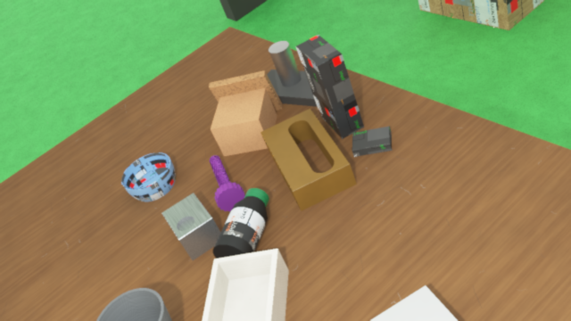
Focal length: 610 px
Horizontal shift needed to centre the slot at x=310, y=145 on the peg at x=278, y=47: 199 mm
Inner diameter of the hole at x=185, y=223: 24 mm
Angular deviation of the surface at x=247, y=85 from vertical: 13 degrees
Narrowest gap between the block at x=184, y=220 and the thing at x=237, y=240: 13 mm
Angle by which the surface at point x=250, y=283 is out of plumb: 90 degrees
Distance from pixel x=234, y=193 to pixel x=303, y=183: 99 mm
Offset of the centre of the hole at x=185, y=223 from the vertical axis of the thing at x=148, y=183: 161 mm
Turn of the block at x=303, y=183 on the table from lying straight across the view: 71 degrees
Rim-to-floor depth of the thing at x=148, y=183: 25 mm
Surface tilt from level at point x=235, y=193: 90 degrees
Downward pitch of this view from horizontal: 38 degrees
